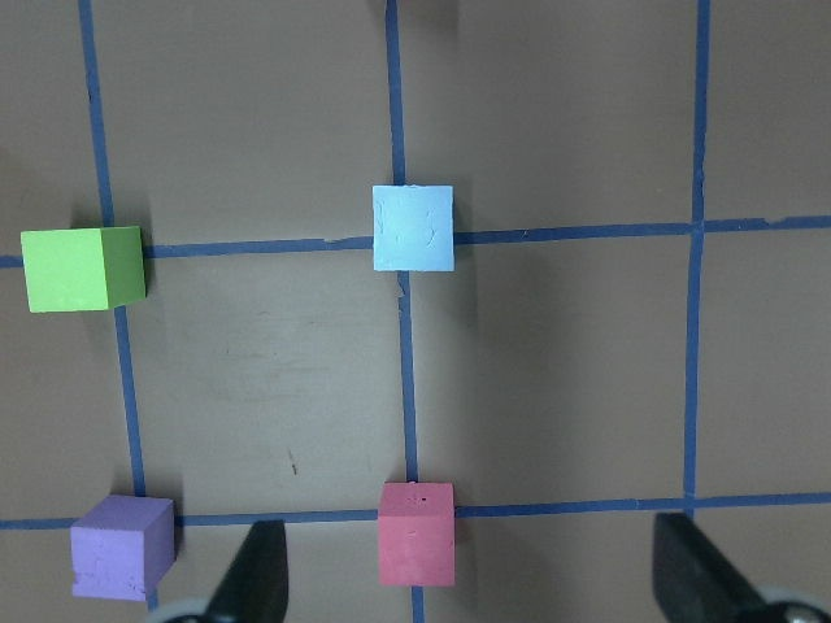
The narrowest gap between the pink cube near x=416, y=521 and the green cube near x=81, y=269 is 10.1 inches.
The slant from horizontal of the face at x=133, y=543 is 7 degrees.
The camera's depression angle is 81 degrees.
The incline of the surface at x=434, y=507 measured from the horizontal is 82 degrees.
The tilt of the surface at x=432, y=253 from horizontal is 1 degree.
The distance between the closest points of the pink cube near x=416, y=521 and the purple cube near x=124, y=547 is 7.3 inches.
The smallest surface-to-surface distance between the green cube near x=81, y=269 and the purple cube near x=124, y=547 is 6.8 inches.
